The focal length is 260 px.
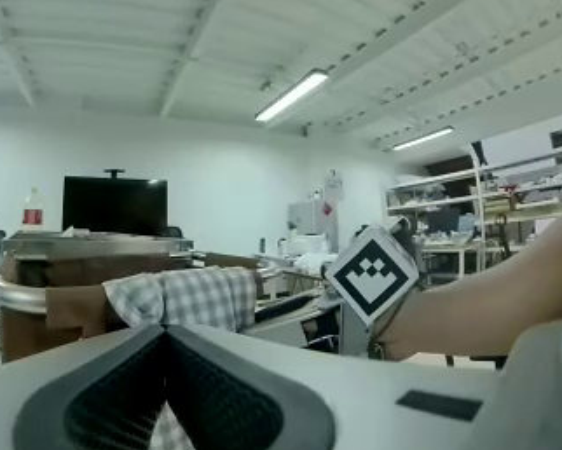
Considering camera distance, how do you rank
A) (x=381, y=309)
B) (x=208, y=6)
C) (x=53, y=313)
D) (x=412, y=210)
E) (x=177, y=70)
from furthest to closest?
1. (x=412, y=210)
2. (x=177, y=70)
3. (x=208, y=6)
4. (x=381, y=309)
5. (x=53, y=313)

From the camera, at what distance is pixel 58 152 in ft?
8.04

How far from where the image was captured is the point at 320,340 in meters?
0.30

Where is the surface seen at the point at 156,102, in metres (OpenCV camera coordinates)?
(-1.693, -1.801, 3.239)

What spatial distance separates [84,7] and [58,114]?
1814 mm

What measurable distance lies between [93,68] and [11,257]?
10.109ft

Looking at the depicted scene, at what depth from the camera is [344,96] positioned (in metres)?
3.88

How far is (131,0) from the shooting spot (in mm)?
1448

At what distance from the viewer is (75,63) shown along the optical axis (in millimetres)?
1953

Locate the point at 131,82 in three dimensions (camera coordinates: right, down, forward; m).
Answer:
(-1.755, -1.823, 2.637)

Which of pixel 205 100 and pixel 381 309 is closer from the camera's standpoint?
pixel 381 309

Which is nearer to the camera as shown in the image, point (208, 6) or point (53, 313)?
point (53, 313)

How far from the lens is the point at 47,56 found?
1672mm

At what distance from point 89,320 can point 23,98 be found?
405.0 cm

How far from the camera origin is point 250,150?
4081mm

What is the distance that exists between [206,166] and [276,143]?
1.32 meters

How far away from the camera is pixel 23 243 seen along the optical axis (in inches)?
13.32

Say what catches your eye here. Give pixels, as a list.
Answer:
- cloth (194, 299)
